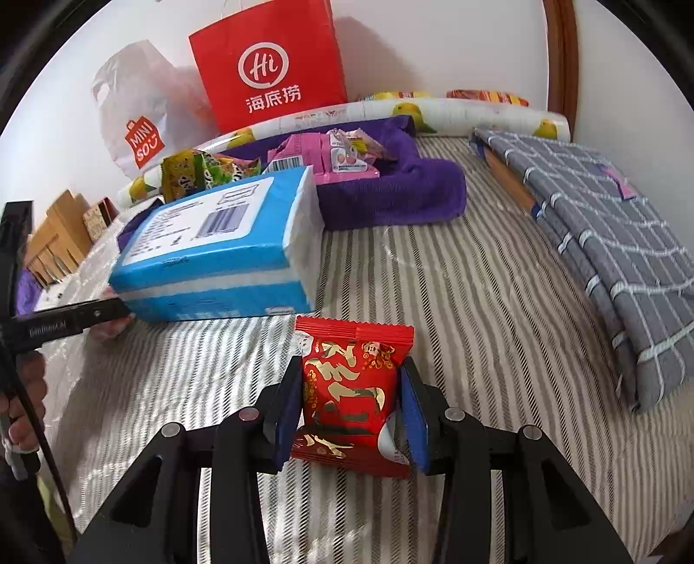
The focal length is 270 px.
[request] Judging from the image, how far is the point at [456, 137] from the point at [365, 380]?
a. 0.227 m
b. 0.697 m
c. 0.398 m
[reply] c
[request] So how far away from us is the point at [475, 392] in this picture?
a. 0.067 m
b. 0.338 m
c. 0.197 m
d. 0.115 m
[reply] d
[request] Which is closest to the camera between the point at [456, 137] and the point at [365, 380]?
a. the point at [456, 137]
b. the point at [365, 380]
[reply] b
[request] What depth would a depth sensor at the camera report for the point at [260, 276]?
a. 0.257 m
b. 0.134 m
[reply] b
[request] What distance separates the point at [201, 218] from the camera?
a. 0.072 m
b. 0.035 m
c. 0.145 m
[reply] c
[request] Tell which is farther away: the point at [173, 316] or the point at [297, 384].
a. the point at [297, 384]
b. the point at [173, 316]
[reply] b
